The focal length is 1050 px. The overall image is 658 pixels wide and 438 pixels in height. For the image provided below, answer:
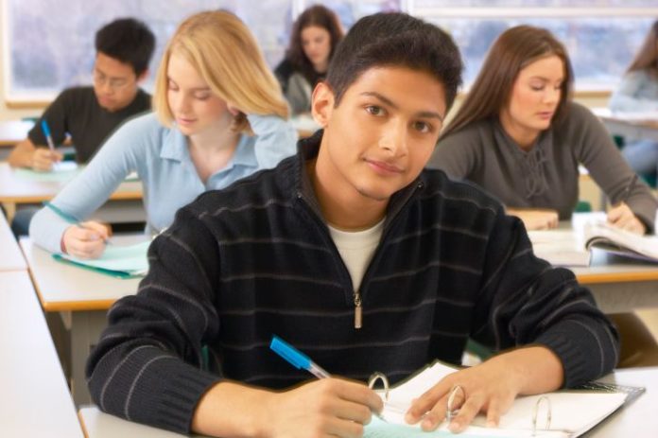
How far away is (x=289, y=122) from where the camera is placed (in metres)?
3.00

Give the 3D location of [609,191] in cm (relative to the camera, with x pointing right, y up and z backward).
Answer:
(88, 9, -331)

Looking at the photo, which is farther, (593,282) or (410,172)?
(593,282)

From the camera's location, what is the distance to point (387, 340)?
171 cm

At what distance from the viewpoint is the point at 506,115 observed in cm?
321

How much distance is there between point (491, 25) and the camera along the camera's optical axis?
772cm

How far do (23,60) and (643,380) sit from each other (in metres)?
5.96

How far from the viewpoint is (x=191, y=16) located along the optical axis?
287 cm

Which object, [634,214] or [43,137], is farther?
[43,137]

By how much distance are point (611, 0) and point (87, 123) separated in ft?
16.0

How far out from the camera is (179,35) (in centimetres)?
274

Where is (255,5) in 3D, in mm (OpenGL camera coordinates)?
(-506, 1475, -7262)

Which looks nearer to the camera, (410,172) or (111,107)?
(410,172)

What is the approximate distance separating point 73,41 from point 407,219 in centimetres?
562

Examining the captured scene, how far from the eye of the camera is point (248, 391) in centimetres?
133

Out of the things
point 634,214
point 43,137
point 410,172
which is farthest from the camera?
point 43,137

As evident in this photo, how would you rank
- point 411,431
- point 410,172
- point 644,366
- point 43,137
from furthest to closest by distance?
point 43,137
point 644,366
point 410,172
point 411,431

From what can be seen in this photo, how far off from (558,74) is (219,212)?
1.80 metres

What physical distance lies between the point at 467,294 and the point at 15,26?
18.6 ft

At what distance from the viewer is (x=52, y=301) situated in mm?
2145

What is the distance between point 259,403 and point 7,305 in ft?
2.96

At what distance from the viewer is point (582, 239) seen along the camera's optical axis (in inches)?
110

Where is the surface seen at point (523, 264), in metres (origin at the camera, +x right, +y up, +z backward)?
(0.32, -0.08, -1.75)
